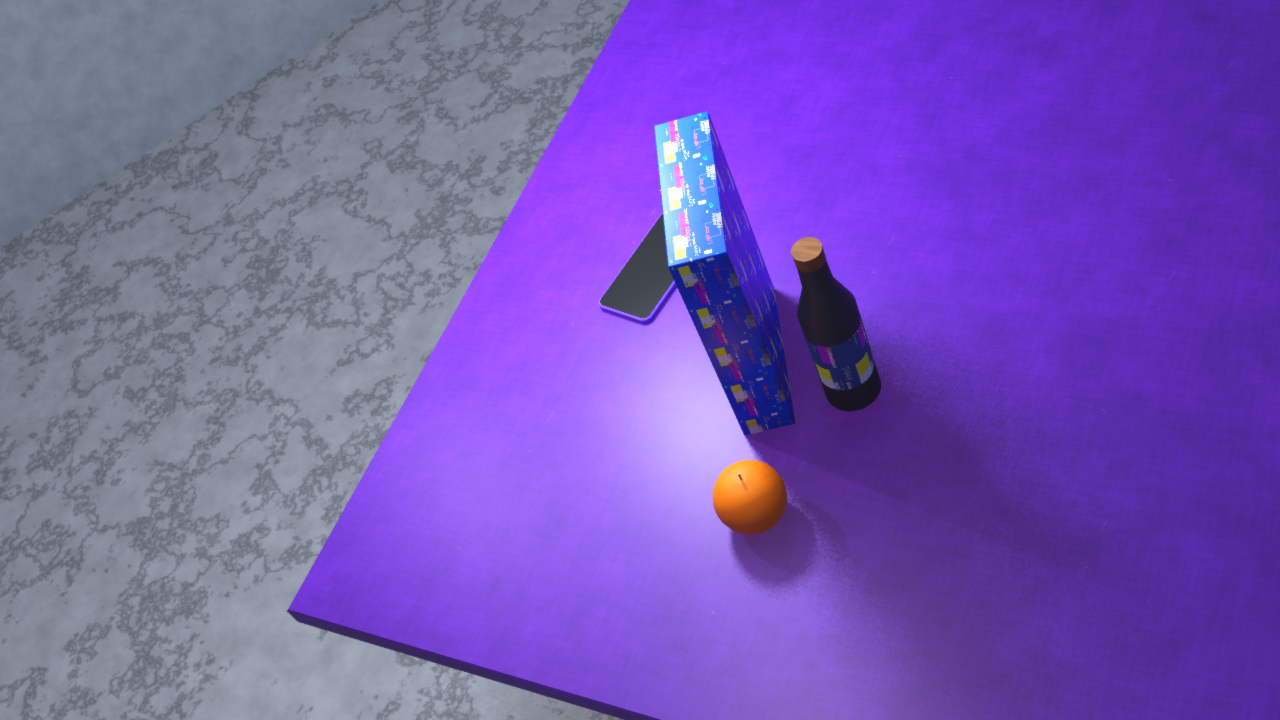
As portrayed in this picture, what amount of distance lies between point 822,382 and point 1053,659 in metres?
0.372

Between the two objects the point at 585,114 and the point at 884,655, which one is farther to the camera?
the point at 585,114

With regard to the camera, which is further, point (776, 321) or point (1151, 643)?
point (776, 321)

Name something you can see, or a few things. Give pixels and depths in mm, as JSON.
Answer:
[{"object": "bottle", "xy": [834, 331], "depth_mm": 1450}]

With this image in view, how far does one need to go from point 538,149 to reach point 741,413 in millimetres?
1922

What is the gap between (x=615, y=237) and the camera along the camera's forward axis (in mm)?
1814

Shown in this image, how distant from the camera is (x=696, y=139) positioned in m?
1.452

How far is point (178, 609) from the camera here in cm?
288.1

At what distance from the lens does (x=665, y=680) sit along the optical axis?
1.436 metres

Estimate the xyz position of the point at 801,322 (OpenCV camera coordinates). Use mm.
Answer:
(160, -37, 1465)

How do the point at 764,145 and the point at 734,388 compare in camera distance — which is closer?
the point at 734,388

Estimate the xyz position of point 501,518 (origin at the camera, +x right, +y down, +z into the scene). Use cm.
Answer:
(-15.1, 17.3, 161.2)

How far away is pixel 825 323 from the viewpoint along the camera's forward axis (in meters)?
1.445

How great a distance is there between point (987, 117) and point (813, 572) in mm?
621

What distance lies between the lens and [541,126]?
3406mm

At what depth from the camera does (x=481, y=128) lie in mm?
3468

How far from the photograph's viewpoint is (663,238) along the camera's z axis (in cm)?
177.7

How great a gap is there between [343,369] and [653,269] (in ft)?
5.023
